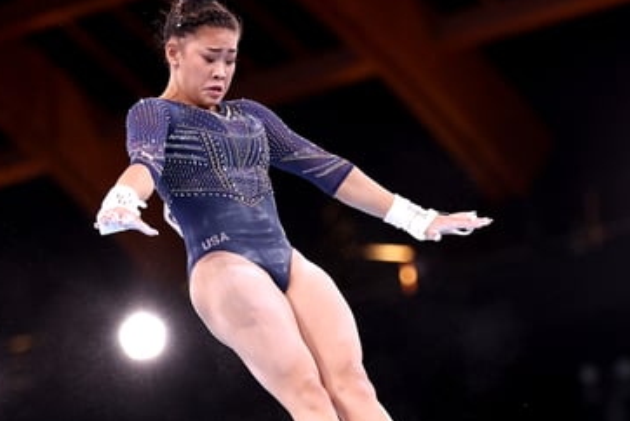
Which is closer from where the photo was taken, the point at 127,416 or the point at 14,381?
the point at 127,416

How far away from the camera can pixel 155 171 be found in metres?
10.7

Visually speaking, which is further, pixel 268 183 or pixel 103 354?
pixel 103 354

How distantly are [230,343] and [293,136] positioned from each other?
36.1 inches

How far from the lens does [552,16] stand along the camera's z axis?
118 feet

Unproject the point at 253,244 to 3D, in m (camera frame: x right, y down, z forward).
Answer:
(-0.17, 0.09, 11.34)

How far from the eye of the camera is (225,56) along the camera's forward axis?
11480 millimetres

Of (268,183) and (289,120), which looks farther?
(289,120)

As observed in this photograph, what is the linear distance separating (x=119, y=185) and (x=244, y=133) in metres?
1.53

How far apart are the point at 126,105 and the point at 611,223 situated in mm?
5527

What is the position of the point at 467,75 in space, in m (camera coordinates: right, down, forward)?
(1.37, -1.21, 36.93)

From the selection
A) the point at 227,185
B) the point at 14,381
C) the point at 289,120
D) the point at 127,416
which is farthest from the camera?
the point at 289,120

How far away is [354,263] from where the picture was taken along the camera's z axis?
31.0m

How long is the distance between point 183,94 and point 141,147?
728mm

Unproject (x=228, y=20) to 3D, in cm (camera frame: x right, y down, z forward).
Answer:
(-24, -53, 1144)

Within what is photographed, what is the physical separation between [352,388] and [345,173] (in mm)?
983

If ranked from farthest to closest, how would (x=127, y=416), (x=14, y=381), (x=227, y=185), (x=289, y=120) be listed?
(x=289, y=120) → (x=14, y=381) → (x=127, y=416) → (x=227, y=185)

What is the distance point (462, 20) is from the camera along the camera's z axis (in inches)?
1425

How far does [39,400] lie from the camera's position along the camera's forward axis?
774 inches

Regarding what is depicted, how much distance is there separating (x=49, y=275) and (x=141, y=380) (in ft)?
35.4

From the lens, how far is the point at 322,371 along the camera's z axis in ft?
37.6

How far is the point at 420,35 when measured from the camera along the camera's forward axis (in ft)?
118

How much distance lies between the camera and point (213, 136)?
11374 millimetres
